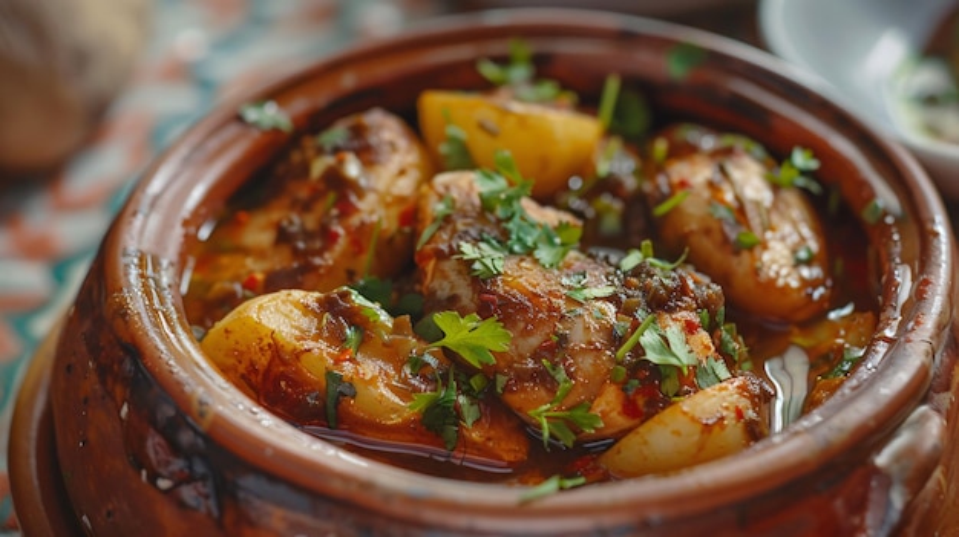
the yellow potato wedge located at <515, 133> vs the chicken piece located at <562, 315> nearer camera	chicken piece
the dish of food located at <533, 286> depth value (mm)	430
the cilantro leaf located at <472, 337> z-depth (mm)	420
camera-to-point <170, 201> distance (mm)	473
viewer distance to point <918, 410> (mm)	407
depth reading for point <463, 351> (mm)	421
